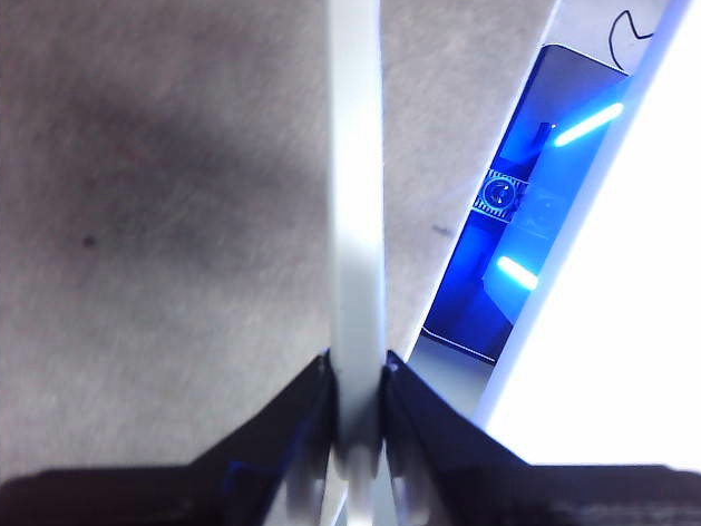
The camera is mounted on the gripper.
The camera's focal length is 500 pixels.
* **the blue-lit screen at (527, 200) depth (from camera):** 32.7 in.
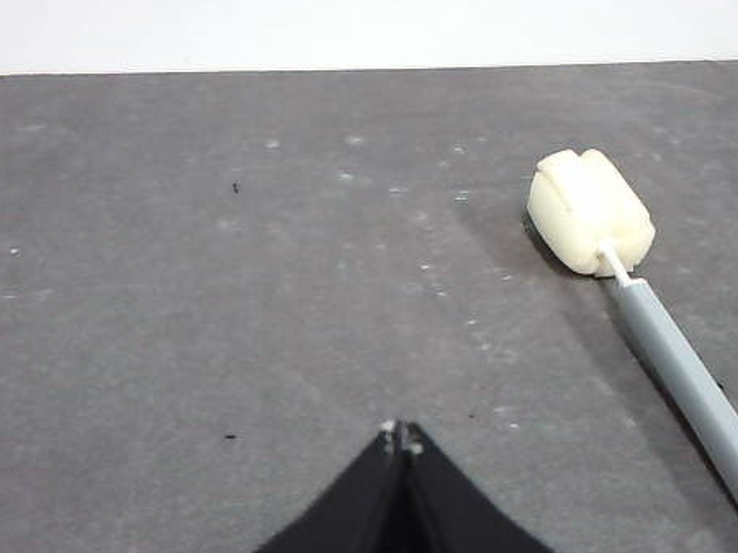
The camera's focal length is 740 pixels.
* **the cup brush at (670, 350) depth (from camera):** 12.6 in.
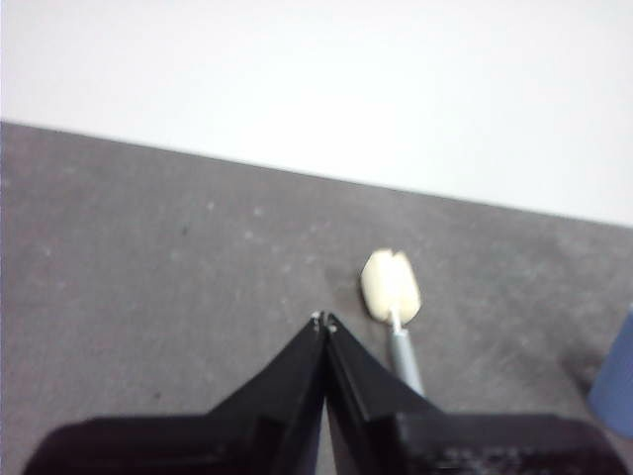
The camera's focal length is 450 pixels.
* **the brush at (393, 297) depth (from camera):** 17.9 in.
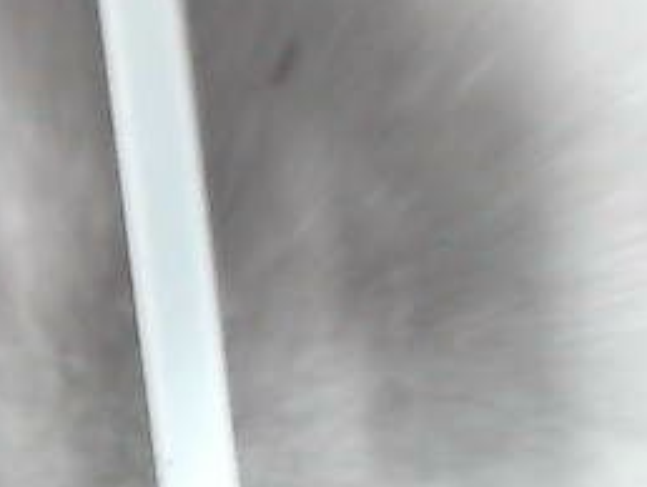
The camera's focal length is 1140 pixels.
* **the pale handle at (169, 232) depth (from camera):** 7.8 in.
